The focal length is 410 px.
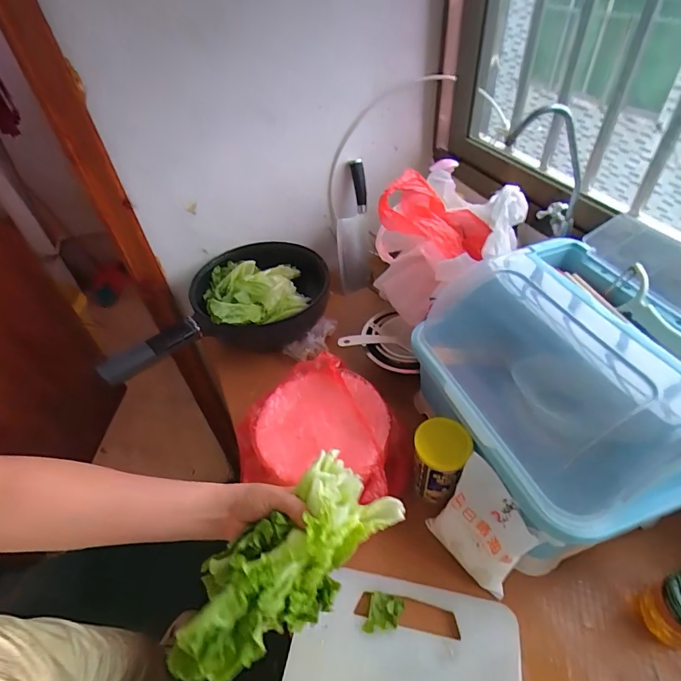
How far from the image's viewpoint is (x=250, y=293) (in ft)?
2.578

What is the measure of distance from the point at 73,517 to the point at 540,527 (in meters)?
0.464

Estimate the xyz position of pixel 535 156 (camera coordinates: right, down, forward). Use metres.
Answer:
(0.437, -0.413, 0.921)

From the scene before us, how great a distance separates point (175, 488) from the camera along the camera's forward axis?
423mm

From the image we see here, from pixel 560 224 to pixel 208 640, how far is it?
0.677 metres

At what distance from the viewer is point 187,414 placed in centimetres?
178.4

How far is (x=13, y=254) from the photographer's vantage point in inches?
46.10

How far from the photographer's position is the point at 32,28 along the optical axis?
542mm

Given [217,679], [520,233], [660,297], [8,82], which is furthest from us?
[8,82]

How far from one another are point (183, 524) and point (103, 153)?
1.968 ft

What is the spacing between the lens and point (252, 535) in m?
0.384

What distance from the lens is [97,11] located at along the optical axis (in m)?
0.616

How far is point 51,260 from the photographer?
1.982 meters

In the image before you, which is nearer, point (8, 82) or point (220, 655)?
point (220, 655)

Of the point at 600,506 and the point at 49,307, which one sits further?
the point at 49,307

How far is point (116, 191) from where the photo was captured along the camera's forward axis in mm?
719

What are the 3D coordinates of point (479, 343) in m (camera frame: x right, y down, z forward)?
(0.218, 0.004, 0.644)

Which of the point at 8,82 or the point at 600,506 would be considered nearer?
the point at 600,506

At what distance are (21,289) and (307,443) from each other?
1.100 m

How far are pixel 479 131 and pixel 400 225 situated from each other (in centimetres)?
48.7

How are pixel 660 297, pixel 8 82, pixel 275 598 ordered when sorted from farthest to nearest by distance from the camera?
pixel 8 82 → pixel 660 297 → pixel 275 598

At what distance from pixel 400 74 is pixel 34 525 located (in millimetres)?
806

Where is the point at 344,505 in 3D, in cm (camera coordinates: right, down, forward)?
(0.3, 15.1, 37.4)
